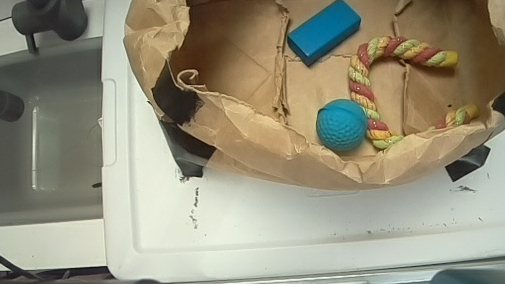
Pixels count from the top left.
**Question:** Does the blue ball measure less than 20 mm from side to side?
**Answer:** no

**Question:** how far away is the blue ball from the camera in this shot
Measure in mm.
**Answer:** The blue ball sits 253 mm from the camera.

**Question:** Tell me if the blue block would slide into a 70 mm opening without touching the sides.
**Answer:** yes

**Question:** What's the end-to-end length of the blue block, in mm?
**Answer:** The longest measurement of the blue block is around 64 mm.

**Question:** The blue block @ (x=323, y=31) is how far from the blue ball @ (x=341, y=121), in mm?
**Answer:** The distance of the blue ball @ (x=341, y=121) from the blue block @ (x=323, y=31) is about 89 mm.

